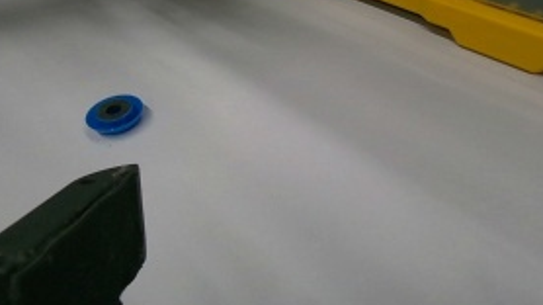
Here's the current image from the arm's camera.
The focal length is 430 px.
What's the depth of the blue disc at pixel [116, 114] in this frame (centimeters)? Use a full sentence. From the viewpoint of this photo, the blue disc at pixel [116, 114] is 22.3 cm away.
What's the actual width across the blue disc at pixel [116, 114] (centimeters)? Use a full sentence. To grasp the blue disc at pixel [116, 114], the gripper must open about 2.9 cm.
